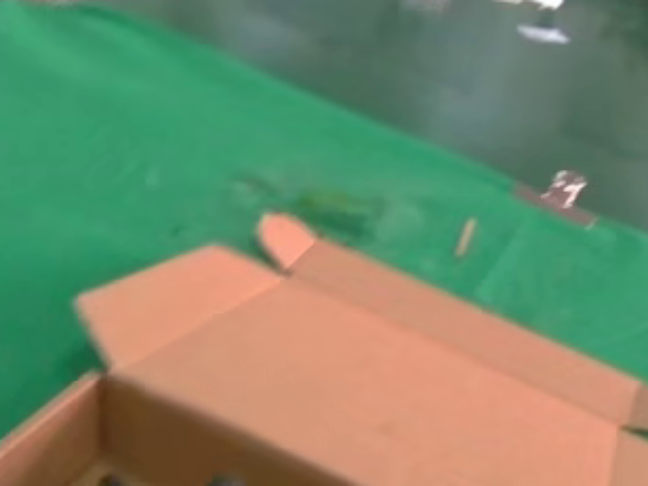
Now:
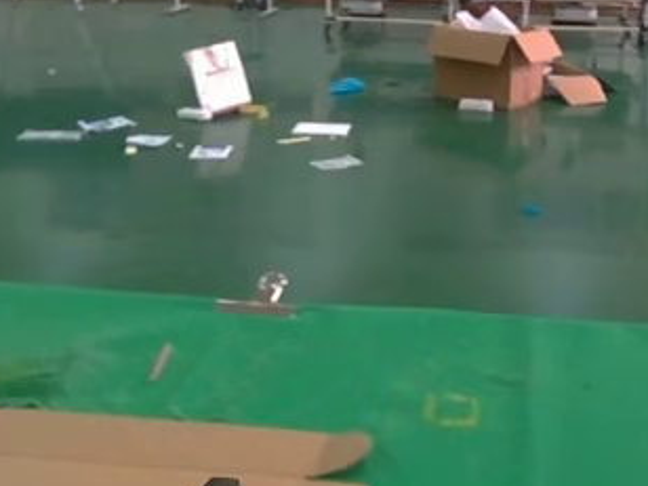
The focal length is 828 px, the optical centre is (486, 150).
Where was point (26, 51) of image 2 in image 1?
out of view
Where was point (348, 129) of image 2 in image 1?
[559, 3]
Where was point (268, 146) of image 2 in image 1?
out of view
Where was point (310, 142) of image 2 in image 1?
[519, 4]
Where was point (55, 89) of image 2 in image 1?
out of view
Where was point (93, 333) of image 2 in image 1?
[399, 182]
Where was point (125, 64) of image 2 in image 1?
out of view
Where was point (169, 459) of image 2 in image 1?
[485, 355]
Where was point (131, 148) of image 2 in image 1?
out of view
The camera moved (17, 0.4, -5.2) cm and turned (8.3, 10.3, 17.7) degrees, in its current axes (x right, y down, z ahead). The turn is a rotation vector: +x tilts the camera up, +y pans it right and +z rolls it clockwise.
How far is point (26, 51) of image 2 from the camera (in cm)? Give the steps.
Same point in image 1: out of view, so can't triangulate
Depth by eye ~ 555.1 cm
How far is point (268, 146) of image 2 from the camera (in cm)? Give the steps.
Same point in image 1: out of view, so can't triangulate
Depth by eye ~ 402.8 cm
